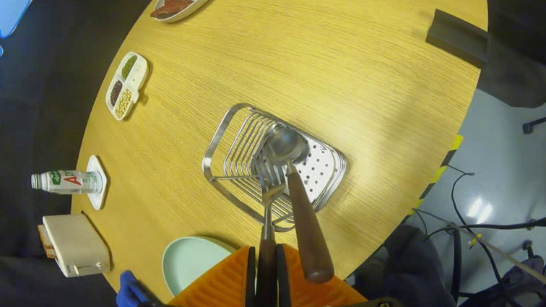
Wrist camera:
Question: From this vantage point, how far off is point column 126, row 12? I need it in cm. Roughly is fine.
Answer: It's 49 cm away.

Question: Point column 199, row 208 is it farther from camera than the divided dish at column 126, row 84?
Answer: No

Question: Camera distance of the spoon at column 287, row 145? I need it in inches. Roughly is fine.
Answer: It's roughly 10 in from the lens.

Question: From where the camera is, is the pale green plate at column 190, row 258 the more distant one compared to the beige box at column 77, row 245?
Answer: No

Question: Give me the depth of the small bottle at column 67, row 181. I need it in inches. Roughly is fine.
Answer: I'd say 15 in.

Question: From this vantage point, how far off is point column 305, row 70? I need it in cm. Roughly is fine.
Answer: The depth is 28 cm.

